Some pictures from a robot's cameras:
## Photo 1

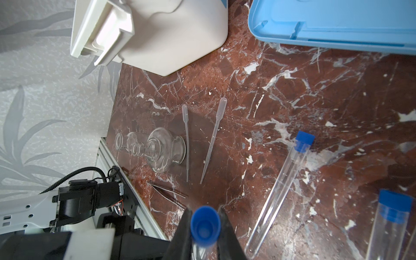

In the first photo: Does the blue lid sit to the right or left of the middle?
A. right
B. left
A. right
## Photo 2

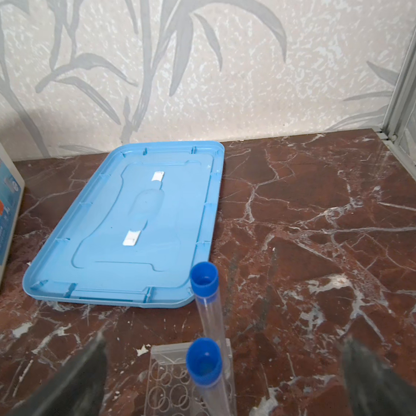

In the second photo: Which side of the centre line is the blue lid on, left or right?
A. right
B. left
B. left
